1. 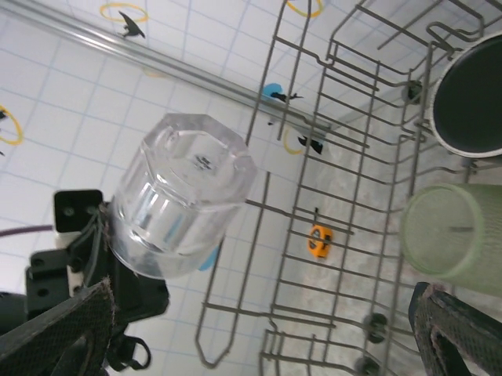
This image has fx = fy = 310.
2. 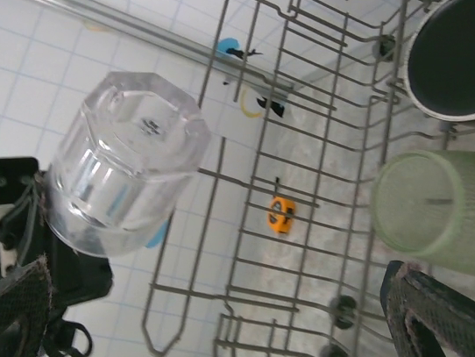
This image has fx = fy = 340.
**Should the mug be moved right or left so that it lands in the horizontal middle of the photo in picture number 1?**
left

